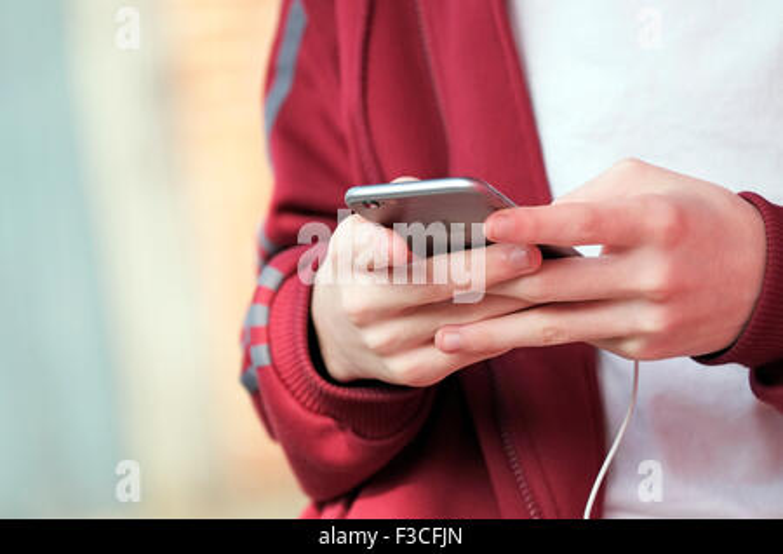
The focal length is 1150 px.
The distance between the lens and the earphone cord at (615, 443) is 56.9 centimeters.
